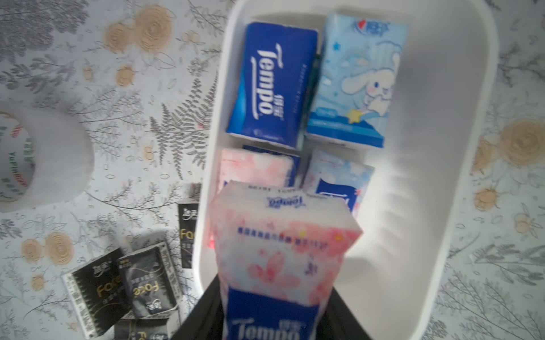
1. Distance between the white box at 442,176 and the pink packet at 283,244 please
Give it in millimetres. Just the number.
133
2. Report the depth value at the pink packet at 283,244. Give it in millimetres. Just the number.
61
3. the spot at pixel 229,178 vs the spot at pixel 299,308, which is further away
spot at pixel 229,178
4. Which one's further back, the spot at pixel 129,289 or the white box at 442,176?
spot at pixel 129,289
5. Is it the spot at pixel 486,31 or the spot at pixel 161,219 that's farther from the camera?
spot at pixel 161,219
